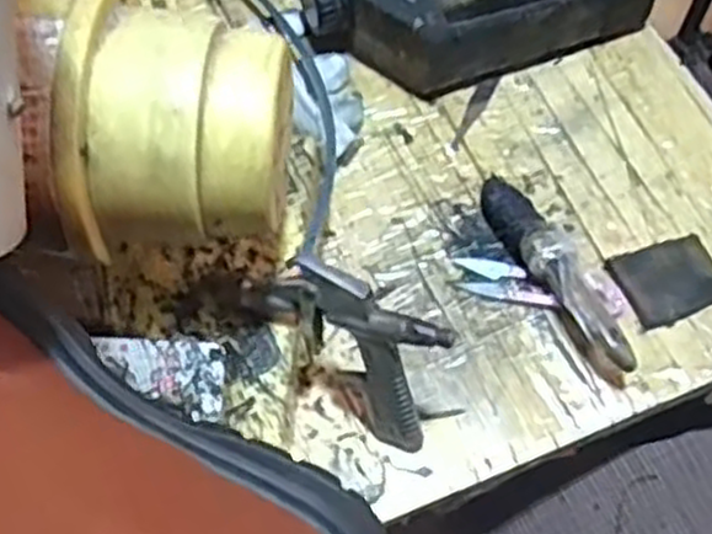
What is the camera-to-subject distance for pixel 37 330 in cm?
34.2

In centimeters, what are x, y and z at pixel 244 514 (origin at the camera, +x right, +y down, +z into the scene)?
(-3.7, 8.2, 30.4)

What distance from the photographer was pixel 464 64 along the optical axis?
0.608 meters

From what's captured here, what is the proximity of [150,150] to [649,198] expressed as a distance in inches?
13.69

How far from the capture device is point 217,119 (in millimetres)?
367

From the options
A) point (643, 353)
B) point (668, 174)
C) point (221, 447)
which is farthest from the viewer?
point (668, 174)

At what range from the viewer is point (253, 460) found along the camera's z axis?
1.102 feet

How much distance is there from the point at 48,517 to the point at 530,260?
354 millimetres

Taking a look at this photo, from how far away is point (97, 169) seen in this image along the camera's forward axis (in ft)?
1.211

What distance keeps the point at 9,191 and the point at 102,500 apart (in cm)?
9.4

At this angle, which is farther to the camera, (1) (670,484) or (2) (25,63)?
(1) (670,484)

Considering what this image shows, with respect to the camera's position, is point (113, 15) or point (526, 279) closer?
point (113, 15)

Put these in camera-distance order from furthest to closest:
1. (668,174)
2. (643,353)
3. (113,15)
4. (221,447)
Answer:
(668,174), (643,353), (113,15), (221,447)

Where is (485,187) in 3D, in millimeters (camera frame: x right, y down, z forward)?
(80, -49, 570)

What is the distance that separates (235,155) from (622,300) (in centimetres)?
27.4

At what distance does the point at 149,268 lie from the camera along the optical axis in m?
0.494

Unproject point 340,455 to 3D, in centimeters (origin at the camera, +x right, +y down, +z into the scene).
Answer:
(-0.9, 10.4, 50.2)

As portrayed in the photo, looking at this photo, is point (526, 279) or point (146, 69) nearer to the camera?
point (146, 69)

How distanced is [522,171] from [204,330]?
0.785 feet

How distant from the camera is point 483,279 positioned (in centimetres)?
55.4

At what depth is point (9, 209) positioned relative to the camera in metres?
0.259

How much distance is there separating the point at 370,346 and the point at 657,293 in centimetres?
19.0

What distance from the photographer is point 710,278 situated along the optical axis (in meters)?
0.547
